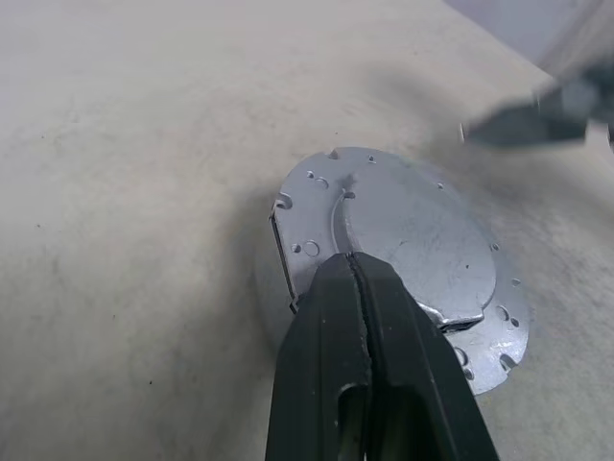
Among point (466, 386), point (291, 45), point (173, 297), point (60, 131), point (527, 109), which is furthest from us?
point (291, 45)

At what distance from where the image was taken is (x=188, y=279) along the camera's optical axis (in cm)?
12.5

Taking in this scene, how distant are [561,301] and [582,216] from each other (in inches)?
4.05

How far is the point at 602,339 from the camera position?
0.615 feet

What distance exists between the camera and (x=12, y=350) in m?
0.095

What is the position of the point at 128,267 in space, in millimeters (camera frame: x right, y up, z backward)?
(-57, -11, -119)

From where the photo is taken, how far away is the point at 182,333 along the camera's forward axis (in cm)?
11.3

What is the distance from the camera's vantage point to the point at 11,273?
10.6 cm

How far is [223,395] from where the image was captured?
0.105 metres

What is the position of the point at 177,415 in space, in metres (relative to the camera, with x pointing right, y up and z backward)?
(-0.034, -0.048, -0.098)

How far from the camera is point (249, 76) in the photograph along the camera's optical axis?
21.7 centimetres

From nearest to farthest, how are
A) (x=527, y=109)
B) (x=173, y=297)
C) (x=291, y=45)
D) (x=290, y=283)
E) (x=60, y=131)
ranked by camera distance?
(x=290, y=283)
(x=173, y=297)
(x=60, y=131)
(x=527, y=109)
(x=291, y=45)

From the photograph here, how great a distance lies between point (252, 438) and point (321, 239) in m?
0.057

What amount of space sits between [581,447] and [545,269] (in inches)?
3.73

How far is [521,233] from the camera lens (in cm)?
22.2

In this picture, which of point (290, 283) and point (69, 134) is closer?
point (290, 283)

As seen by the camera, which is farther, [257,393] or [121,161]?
[121,161]

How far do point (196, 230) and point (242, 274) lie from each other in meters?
0.024

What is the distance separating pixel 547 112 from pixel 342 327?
0.606 feet

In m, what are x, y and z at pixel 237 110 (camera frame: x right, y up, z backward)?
(-0.036, 0.062, -0.192)

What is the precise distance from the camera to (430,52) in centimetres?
36.3

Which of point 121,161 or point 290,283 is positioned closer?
point 290,283

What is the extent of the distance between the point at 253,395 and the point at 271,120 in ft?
0.455
